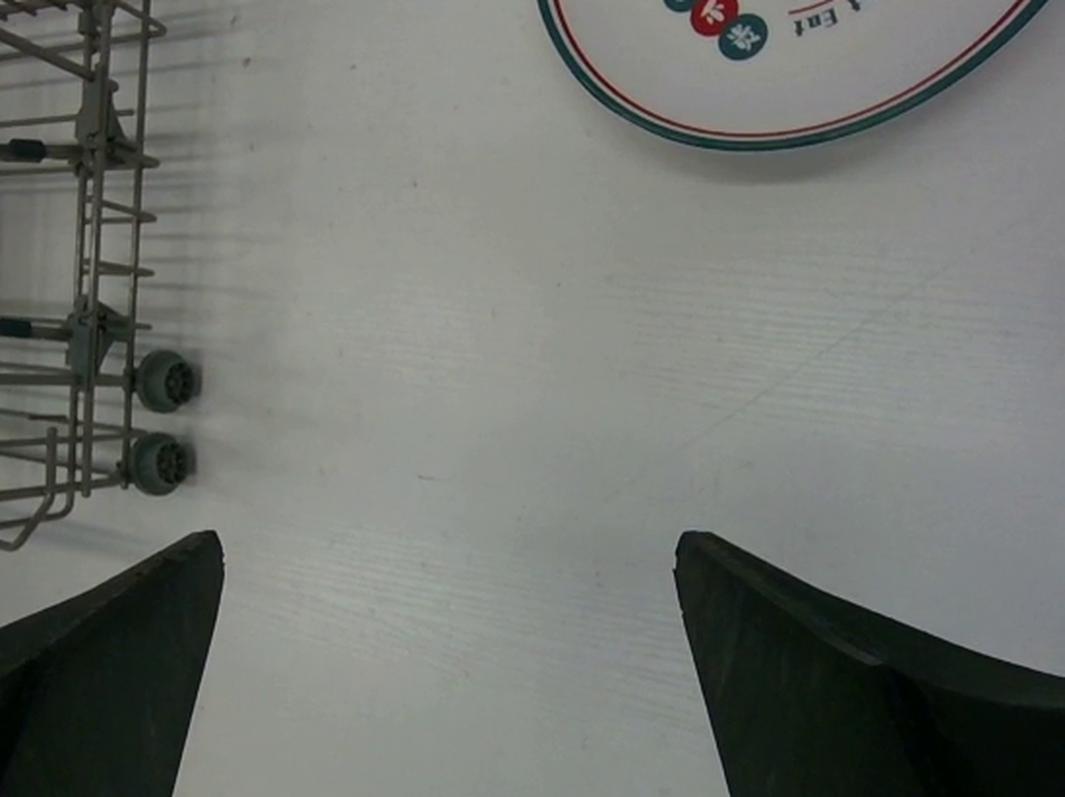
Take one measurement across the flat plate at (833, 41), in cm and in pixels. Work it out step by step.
Physical size: about 15.1 cm
Opposite edges: (562, 57), (988, 57)
Size in pixels = 988 - 562 = 426 px
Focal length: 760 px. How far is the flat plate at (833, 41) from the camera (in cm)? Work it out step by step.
Distance from the camera = focal length * physical size / size in pixels = 760 * 15.1 / 426 = 26.9 cm
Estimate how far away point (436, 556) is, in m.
0.380
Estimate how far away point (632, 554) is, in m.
0.340
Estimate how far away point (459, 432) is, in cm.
37.3
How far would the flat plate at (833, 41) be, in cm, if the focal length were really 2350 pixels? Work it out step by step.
Distance from the camera = focal length * physical size / size in pixels = 2350 * 15.1 / 426 = 83.3 cm
